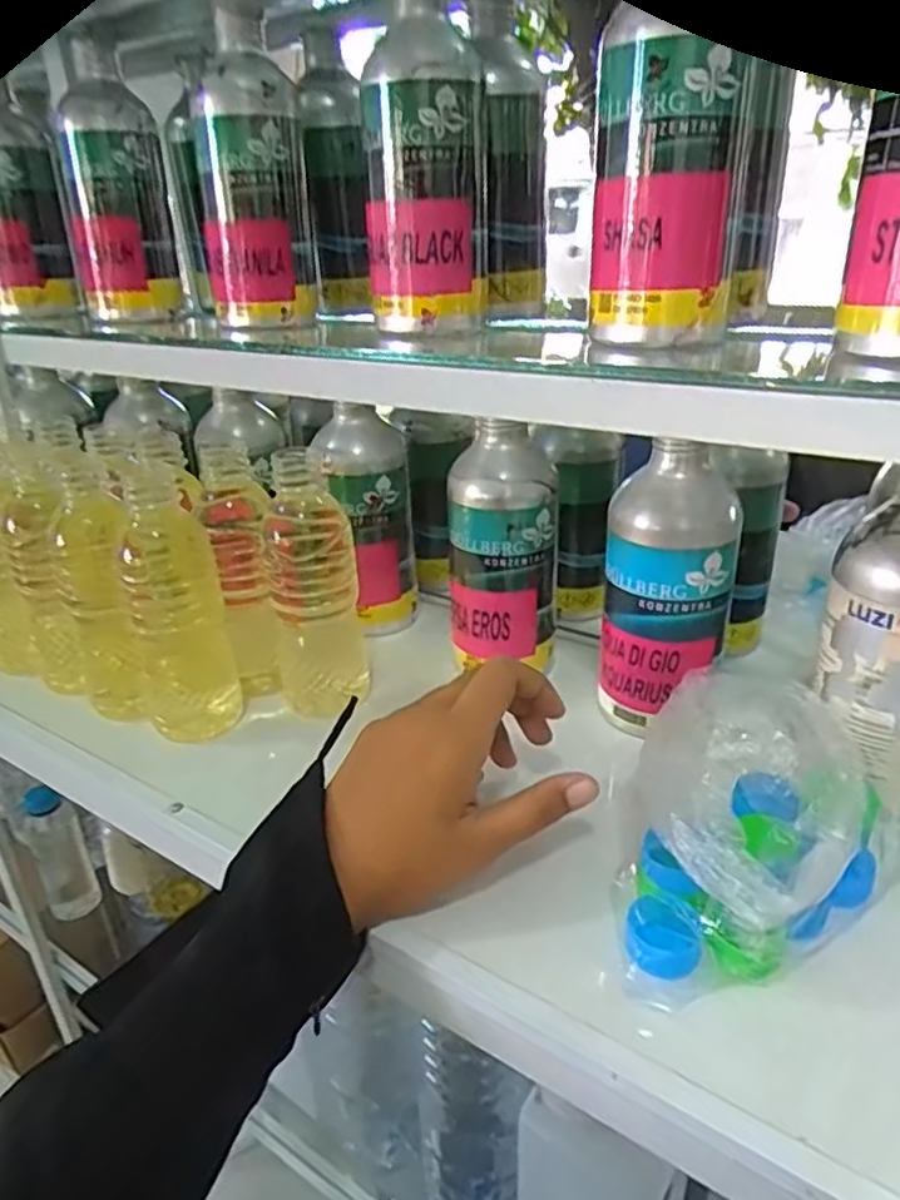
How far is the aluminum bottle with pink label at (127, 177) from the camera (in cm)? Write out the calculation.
Endpoints: (89, 33), (134, 326)
Physical size ≈ 22.2 cm
Apparent size = √((134 − 89)² + (326 − 33)²) = 296 px
Focal length ≈ 770 px
Distance from the camera = focal length × physical size / apparent size = 770 × 22.2 / 296 = 57.8 cm
